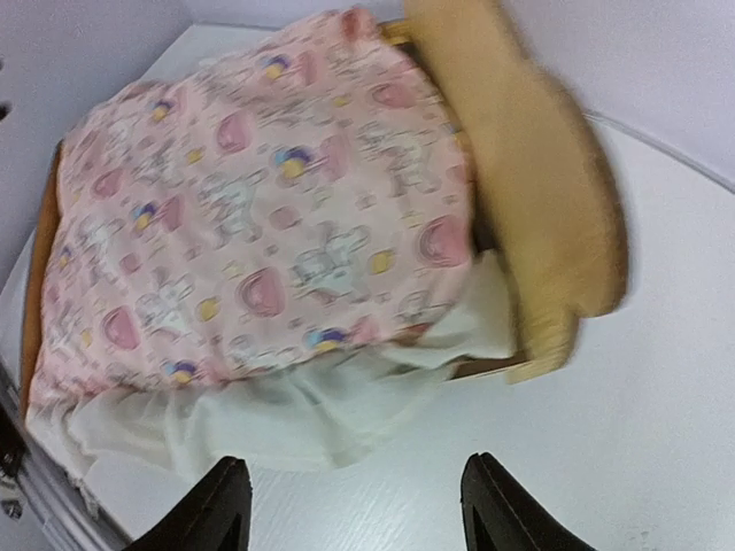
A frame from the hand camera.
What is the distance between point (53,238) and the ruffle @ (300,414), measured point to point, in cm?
Approx. 37.6 cm.
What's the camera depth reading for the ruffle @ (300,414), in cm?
Approx. 23.4 cm.
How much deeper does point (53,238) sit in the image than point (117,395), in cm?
Approx. 9.3 cm.
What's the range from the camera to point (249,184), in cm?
Approx. 25.7 cm.
